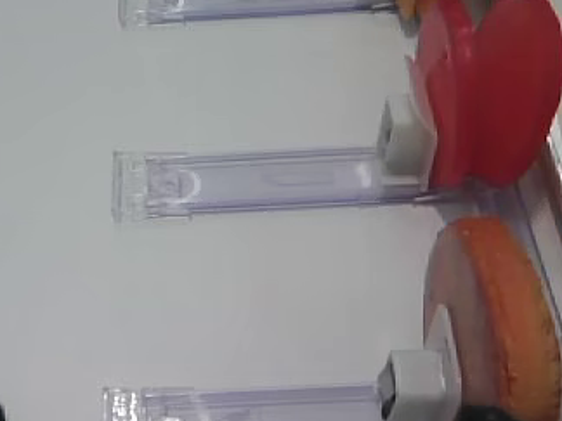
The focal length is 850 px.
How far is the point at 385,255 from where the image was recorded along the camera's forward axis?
0.384m

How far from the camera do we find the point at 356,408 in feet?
1.109

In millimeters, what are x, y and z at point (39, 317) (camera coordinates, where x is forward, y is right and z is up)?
(360, -104, -46)

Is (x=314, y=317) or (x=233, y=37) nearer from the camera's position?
(x=314, y=317)

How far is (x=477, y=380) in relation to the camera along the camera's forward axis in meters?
0.266

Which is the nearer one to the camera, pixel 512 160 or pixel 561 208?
pixel 512 160

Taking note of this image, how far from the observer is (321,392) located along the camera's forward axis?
342 millimetres

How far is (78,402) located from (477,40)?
0.219 meters

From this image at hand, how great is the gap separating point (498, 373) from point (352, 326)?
0.385 feet

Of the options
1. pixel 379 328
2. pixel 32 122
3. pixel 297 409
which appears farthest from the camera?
pixel 32 122

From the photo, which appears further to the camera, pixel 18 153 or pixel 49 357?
pixel 18 153

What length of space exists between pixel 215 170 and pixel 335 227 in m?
0.066

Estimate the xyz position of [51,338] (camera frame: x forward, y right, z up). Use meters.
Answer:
(0.354, -0.098, -0.055)

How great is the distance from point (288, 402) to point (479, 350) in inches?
3.99

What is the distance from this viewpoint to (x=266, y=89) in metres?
0.447

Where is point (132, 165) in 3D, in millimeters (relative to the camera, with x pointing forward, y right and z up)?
(413, -73, 22)

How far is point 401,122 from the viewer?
0.375 metres

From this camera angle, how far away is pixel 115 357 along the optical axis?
1.147 ft

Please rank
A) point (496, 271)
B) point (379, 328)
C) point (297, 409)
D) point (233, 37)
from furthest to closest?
1. point (233, 37)
2. point (379, 328)
3. point (297, 409)
4. point (496, 271)

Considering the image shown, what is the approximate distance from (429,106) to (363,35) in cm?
11.4

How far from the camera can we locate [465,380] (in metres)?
0.279

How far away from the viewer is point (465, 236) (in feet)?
0.917

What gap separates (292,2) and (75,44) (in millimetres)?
124
